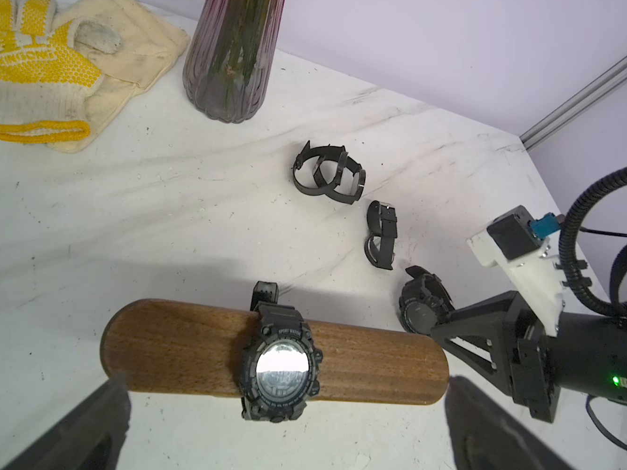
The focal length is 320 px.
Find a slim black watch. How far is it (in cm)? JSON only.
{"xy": [382, 234], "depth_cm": 38.6}
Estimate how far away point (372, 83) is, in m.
0.608
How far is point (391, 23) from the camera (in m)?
0.532
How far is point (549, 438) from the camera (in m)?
0.377
